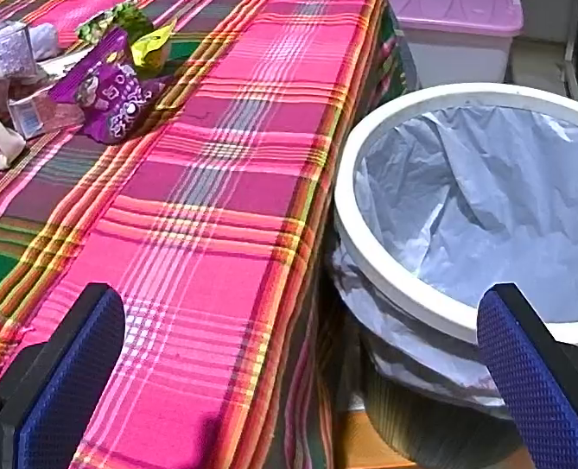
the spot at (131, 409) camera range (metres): 0.19
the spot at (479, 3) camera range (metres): 0.97
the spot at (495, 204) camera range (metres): 0.44
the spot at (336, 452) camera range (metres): 0.47
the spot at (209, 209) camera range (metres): 0.28
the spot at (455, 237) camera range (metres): 0.47
